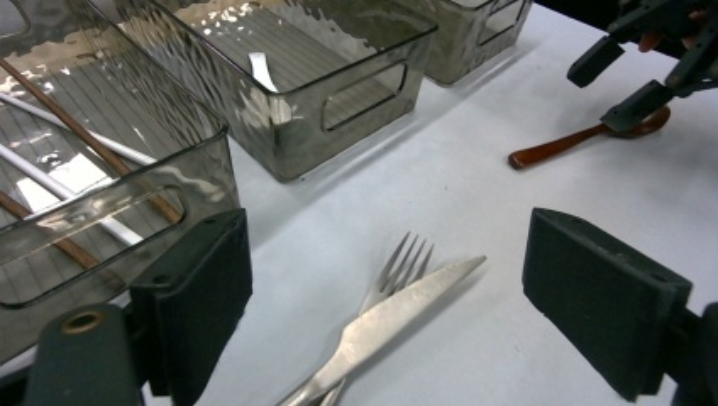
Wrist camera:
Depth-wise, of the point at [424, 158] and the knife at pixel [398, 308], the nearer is the knife at pixel [398, 308].
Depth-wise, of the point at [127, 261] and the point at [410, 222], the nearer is the point at [127, 261].
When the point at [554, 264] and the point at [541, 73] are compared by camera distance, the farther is the point at [541, 73].
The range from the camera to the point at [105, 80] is 32 cm.
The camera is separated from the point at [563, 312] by 8 cm.
